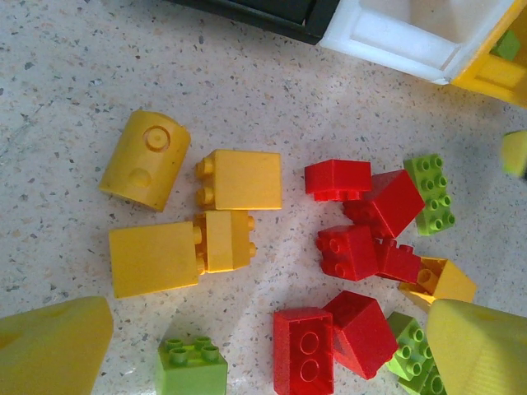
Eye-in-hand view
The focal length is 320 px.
**Question:** Which ways, and how much each, should the gripper shift so its fingertips land on the yellow brick at (240, 180) (cm)? Roughly is fine. Spell it out.
**Answer:** Left by one centimetre, then up by zero centimetres, then forward by nine centimetres.

**Question:** Q: how far are the fingertips from the red lego at (302, 331) (cm)? Roughly is fine. Spell it out.
**Answer:** Eleven centimetres.

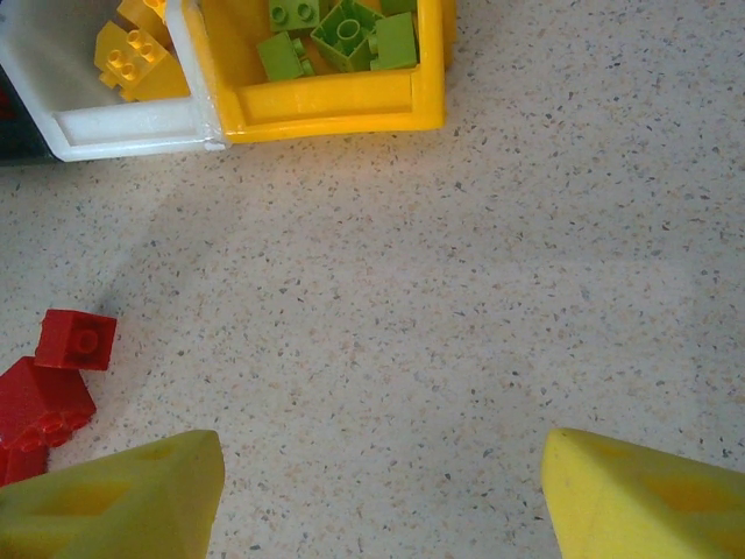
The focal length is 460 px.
**Question:** Which ways, and how much each, should the gripper shift so its fingertips land on the white bin at (84, 119) (cm)? Roughly is fine. Spell it out.
**Answer:** Left by seventeen centimetres, then up by four centimetres, then forward by twenty-one centimetres.

**Question:** Q: how far are the fingertips from the green lego at (281, 52) (cm)? Roughly is fine. Spell it out.
**Answer:** Twenty-three centimetres.

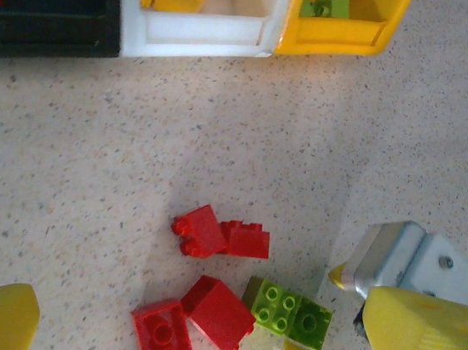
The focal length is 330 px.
**Question:** Which ways, and how much each, should the gripper shift so its fingertips land on the green brick at (274, 305) (cm)? Roughly is fine. Spell it out.
**Answer:** Right by five centimetres, then down by twelve centimetres, then forward by eleven centimetres.

**Question:** Q: how far are the fingertips from the red lego at (218, 313) (cm)? Roughly is fine. Spell it out.
**Answer:** Thirteen centimetres.

